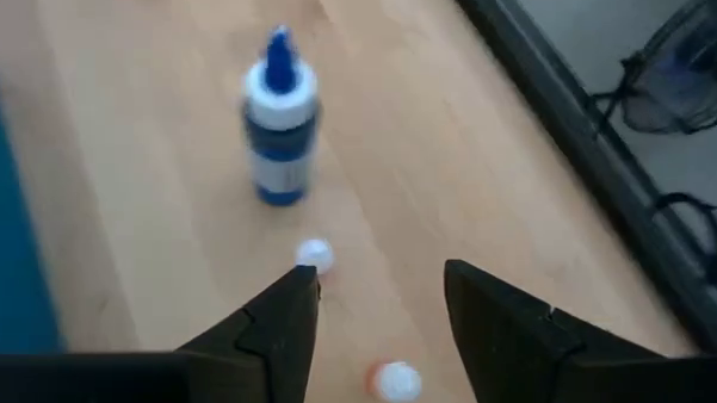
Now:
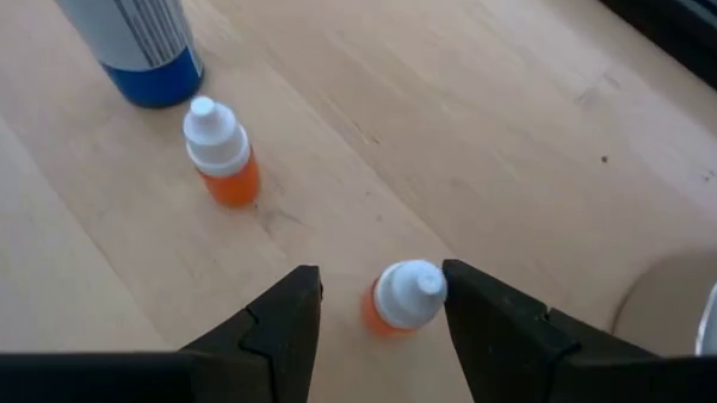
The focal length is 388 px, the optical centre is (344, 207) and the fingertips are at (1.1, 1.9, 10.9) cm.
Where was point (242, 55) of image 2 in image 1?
[337, 175]
